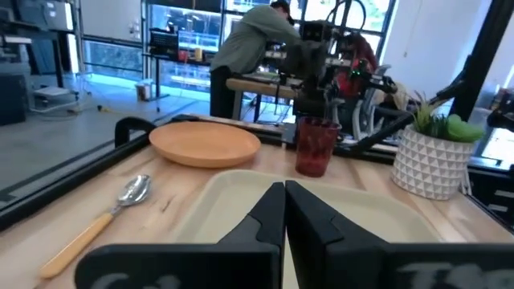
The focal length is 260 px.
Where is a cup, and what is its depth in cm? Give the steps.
Position in the image: (318, 132)
Endpoints: (298, 141), (332, 153)
Span in pixels = sqrt((332 - 298)**2 + (153 - 141)**2) = 36 px
True span ~ 7.5 cm
Distance = focal length * true span / span in pixels = 260 * 7.5 / 36 = 54.2 cm
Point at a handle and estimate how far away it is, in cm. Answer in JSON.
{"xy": [59, 262], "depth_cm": 27.0}
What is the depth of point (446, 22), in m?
3.539
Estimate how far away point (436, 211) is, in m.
0.494
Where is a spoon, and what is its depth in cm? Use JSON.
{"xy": [136, 191], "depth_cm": 39.2}
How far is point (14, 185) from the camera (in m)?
1.786
